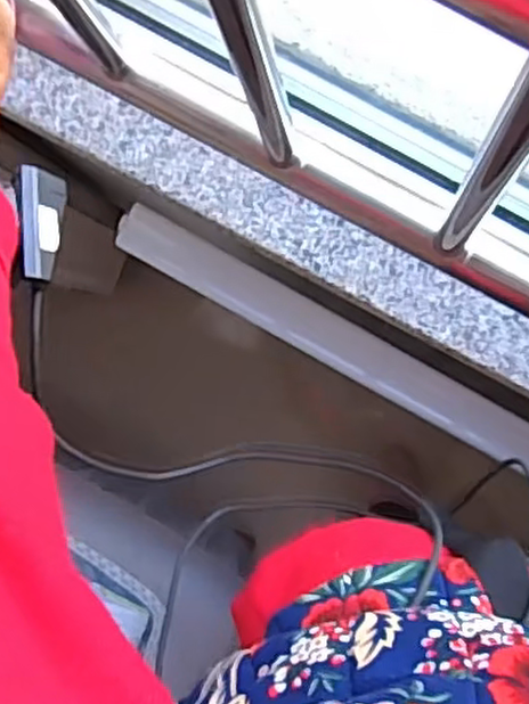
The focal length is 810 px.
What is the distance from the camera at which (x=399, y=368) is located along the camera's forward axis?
81.0 cm

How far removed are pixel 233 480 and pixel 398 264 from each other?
0.683 metres

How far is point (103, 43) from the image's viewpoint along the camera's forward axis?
1.806ft

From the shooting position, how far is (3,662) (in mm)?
229

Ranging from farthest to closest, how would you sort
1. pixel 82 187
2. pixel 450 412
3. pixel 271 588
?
pixel 82 187, pixel 450 412, pixel 271 588

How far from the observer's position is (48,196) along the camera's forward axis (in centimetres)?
48.5

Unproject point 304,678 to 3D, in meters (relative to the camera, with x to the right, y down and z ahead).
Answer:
(0.016, 0.129, 0.311)

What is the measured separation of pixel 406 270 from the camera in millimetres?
677

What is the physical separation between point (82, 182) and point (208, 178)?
1.421 feet

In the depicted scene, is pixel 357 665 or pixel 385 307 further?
pixel 385 307

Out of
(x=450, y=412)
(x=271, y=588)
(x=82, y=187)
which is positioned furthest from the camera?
(x=82, y=187)

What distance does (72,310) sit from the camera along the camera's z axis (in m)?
1.337

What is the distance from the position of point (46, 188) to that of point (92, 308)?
88.7 centimetres

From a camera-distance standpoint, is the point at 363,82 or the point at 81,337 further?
the point at 81,337

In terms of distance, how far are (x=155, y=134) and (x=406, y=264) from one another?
238 millimetres

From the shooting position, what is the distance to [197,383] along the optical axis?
161.1cm

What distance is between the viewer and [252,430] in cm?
174.3

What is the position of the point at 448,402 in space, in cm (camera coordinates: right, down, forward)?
(18.4, 5.1, 80.0)

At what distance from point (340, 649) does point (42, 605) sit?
0.425 feet

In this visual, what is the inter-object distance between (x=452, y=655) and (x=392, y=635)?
0.096 feet

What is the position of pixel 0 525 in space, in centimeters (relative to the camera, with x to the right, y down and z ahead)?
(-8.4, 5.6, 26.3)

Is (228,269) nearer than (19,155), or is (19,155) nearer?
(228,269)

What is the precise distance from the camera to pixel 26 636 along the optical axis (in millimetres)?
238
